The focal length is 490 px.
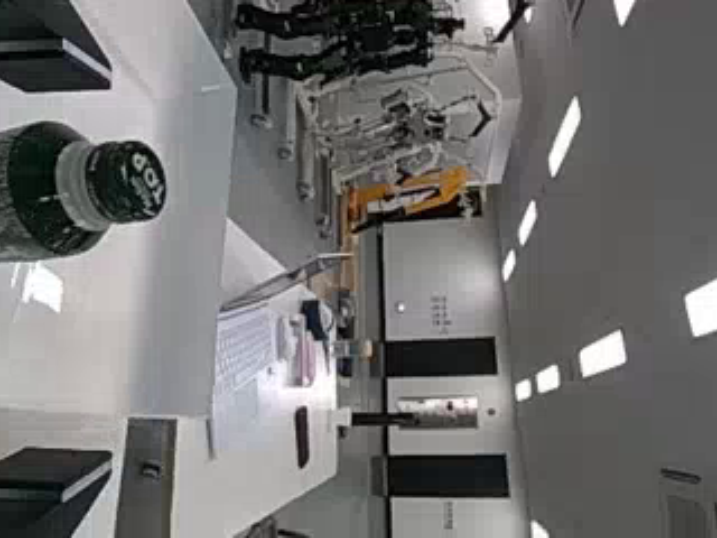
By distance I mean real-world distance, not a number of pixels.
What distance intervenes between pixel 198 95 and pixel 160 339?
25.1cm

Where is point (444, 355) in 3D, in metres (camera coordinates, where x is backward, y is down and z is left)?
(-7.764, 1.369, -1.362)

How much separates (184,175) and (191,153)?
2.5cm

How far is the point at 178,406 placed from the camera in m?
0.403

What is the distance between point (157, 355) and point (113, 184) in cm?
28.1

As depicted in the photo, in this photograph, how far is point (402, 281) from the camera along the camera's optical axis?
795.8 cm

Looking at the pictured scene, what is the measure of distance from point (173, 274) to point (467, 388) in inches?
302.92

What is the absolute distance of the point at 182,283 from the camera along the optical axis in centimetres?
43.9

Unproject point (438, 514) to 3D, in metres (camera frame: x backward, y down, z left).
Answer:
(-7.283, 3.673, -1.184)

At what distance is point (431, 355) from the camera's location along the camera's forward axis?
7767 mm

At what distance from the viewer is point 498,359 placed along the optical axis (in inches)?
301.48

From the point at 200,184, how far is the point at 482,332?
7.633 metres

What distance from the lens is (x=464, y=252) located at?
26.240 feet

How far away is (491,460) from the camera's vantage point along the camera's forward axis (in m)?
7.419

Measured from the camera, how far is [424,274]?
7981 mm

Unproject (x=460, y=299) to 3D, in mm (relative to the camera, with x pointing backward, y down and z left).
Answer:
(-7863, 485, -1630)

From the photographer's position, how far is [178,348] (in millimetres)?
422

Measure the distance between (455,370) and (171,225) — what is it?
7.612 m
